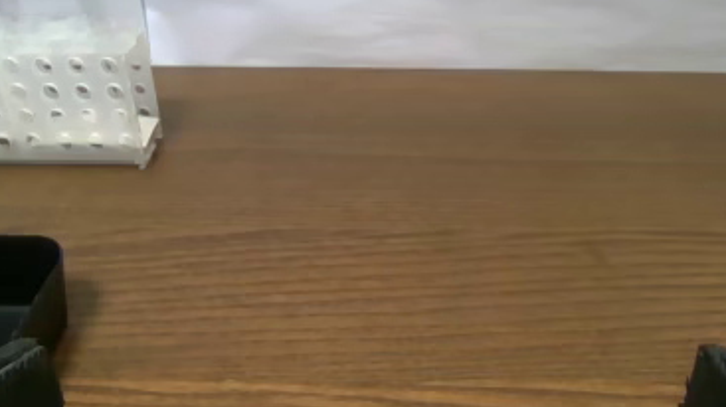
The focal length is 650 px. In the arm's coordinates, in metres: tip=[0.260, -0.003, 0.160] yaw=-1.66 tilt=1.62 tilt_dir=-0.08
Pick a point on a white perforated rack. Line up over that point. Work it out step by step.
White perforated rack: at (0, 89)
Spot straight below the gripper: below the image
Gap right in the image ≈ -0.275 m
Gap up in the image ≈ 0.321 m
Image right, in the arm's axes = (cos(yaw), sin(yaw)) = (cos(-1.66), sin(-1.66)) = (-0.089, -0.996)
Image up, in the arm's axes = (-sin(yaw), cos(yaw)) = (0.996, -0.089)
Move = gap right × image right + gap up × image up = -0.275 × (-0.089, -0.996) + 0.321 × (0.996, -0.089) = (0.344, 0.245) m
New position = tip + move = (0.260, -0.003) + (0.344, 0.245) = (0.604, 0.242) m
Distance to move = √(0.344² + 0.245²) = 0.422 m
Already lined up (within 0.02 m)? 0.422 ≥ 0.02, so no
